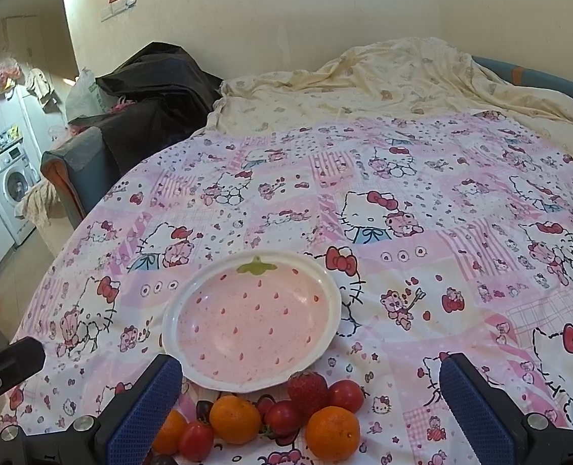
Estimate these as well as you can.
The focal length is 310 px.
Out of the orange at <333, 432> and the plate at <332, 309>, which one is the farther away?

The plate is further away.

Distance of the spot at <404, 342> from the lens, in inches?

Somewhere near 10.6 in.

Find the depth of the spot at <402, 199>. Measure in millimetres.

Maybe 458 mm.

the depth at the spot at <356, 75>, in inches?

Around 49.9 in.

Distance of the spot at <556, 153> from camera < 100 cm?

yes

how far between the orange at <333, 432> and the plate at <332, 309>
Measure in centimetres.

I get 14.2 cm.

